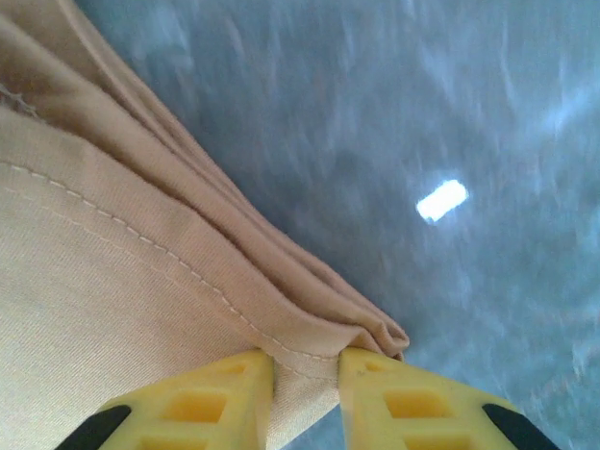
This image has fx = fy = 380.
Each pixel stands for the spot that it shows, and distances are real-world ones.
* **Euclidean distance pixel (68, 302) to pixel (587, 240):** 119mm
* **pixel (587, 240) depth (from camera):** 86mm
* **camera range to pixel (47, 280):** 80mm
